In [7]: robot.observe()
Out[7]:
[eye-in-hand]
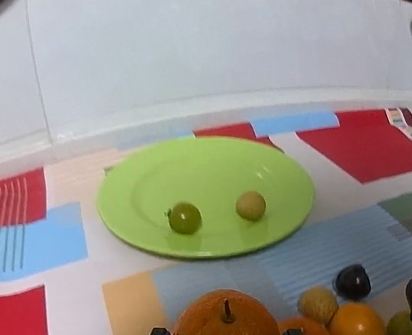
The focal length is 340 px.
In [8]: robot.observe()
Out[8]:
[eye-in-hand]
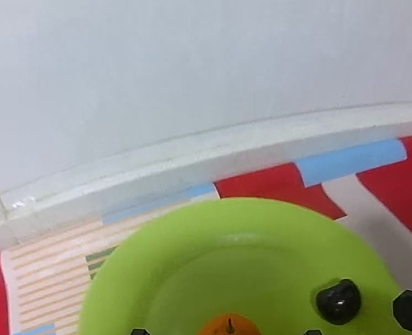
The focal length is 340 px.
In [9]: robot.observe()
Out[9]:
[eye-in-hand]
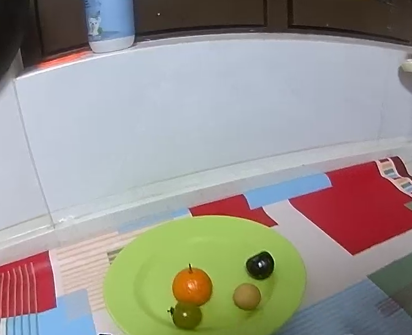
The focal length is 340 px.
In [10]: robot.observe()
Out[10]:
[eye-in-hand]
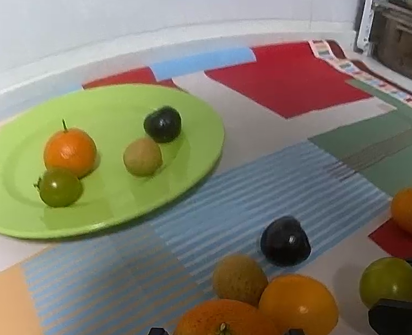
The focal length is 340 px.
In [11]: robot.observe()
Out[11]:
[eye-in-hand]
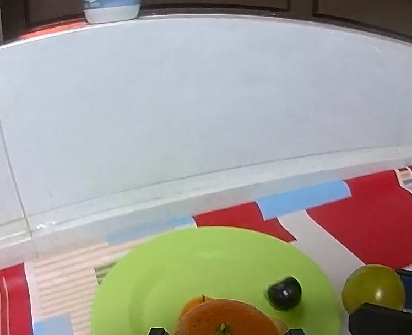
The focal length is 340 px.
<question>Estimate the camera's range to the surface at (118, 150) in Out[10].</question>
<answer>I'd say 274 mm.</answer>
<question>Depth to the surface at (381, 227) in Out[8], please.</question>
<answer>That's 275 mm.</answer>
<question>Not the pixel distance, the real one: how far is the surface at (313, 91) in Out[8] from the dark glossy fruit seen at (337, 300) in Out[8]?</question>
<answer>Around 210 mm, point to point.</answer>
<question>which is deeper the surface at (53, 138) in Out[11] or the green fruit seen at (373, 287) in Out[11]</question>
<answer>The surface at (53, 138) in Out[11] is further.</answer>
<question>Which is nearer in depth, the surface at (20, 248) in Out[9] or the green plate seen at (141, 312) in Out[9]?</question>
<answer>The nearer one is the green plate seen at (141, 312) in Out[9].</answer>
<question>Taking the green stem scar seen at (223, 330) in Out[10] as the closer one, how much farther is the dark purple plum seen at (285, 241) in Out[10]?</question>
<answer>That's about 71 mm.</answer>
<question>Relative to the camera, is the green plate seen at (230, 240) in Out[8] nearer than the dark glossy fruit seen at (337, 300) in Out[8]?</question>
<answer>no</answer>
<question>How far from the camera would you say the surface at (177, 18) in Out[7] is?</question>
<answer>The camera is 409 mm from the surface at (177, 18) in Out[7].</answer>
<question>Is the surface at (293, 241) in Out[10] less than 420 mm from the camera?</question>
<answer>yes</answer>
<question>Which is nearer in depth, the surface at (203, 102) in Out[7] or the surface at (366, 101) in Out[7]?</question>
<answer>That's the surface at (203, 102) in Out[7].</answer>
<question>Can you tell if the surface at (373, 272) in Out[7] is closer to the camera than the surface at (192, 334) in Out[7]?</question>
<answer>no</answer>
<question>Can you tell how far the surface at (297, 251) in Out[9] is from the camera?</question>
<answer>Close to 400 mm.</answer>
